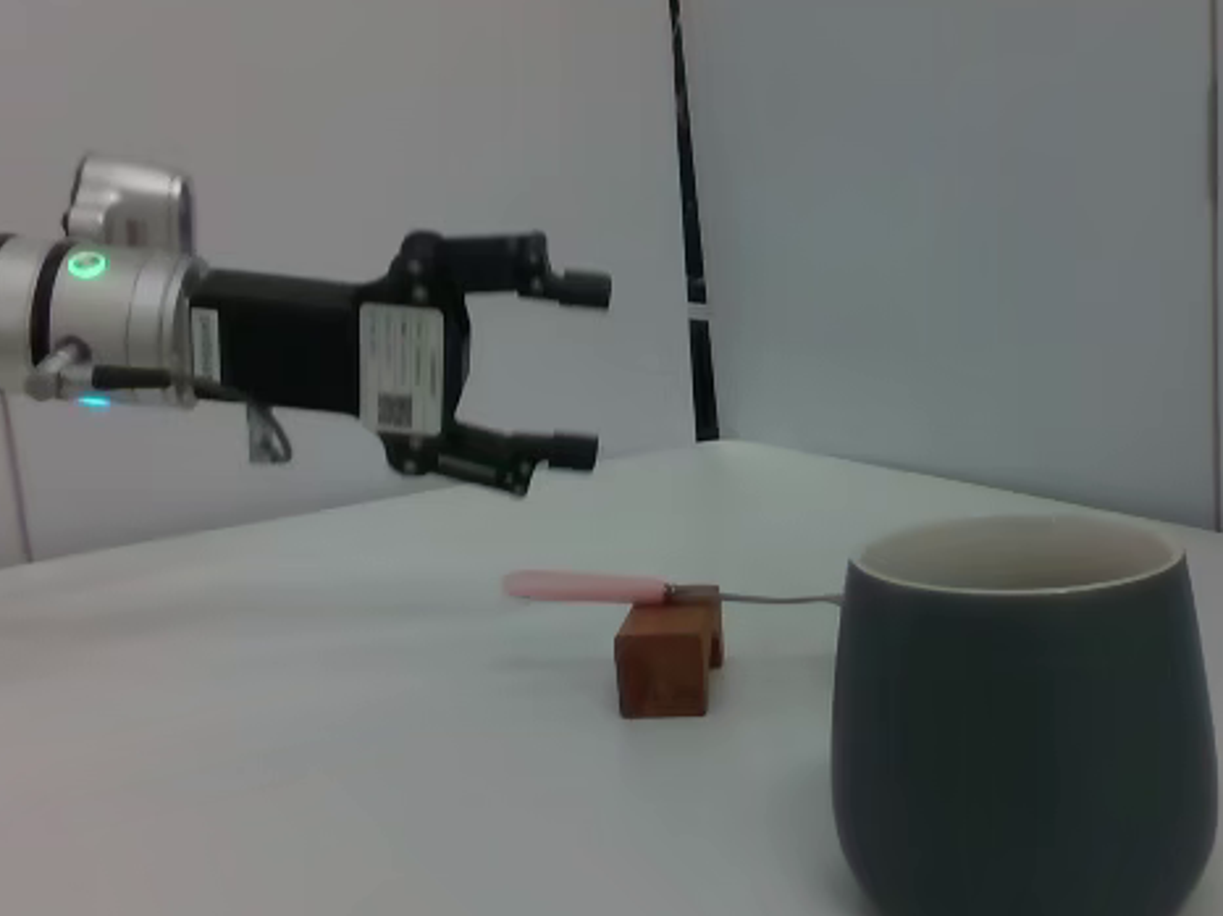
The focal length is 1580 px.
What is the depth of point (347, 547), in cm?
86.0
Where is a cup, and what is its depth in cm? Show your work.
Location: (1027, 736)
Opposite edges: (833, 737), (1213, 737)
Span in the image = 1213 - 833 = 380 px
Actual span ≈ 9.3 cm
Depth = focal length · actual span / span in the image = 1580 · 9.3 / 380 = 38.7 cm
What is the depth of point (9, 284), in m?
0.586
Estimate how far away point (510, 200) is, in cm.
100.5
